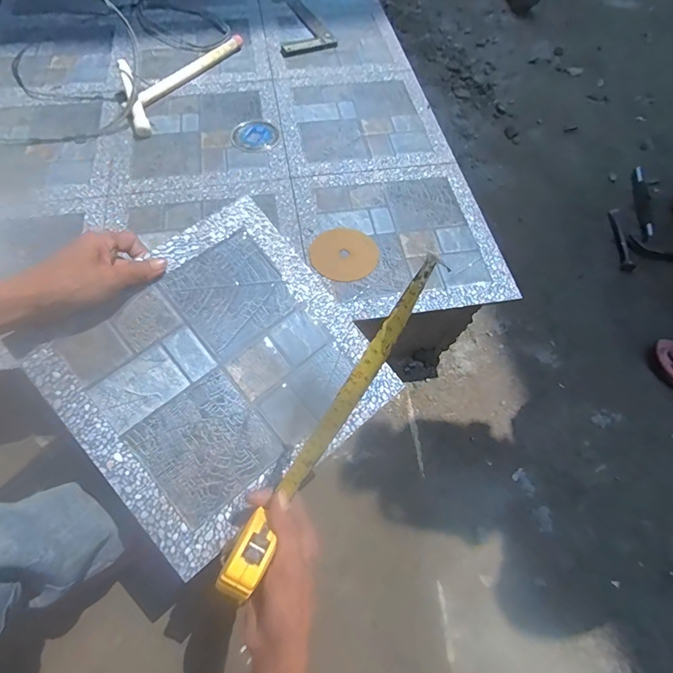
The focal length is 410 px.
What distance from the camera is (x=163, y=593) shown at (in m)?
0.589

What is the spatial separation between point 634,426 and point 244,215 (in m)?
0.729

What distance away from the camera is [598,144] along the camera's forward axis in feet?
3.614

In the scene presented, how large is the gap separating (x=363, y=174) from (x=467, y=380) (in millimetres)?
403

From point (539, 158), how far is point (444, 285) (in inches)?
27.94

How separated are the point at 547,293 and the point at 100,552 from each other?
0.854 meters

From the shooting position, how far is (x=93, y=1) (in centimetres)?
96.8

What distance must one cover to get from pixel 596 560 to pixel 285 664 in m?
0.530

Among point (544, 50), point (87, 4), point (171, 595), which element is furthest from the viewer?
point (544, 50)

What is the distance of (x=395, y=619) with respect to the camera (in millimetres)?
582

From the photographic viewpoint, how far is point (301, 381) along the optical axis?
455 mm

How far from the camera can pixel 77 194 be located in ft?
2.195

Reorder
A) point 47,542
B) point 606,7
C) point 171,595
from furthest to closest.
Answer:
point 606,7 > point 171,595 > point 47,542

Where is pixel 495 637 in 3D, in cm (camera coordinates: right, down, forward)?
(22.0, 41.5, 56.7)

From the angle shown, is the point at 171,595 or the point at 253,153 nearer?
the point at 171,595

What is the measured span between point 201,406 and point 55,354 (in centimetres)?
15.1

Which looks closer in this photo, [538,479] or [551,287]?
[538,479]

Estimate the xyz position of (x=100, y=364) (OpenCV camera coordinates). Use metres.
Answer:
(-0.240, 0.029, 0.418)

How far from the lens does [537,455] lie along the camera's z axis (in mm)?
677

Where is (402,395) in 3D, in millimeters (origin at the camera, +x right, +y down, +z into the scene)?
(113, 102, 707)

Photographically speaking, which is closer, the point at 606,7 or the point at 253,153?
the point at 253,153

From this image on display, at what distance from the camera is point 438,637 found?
0.570 m

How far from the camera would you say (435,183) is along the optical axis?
703 millimetres
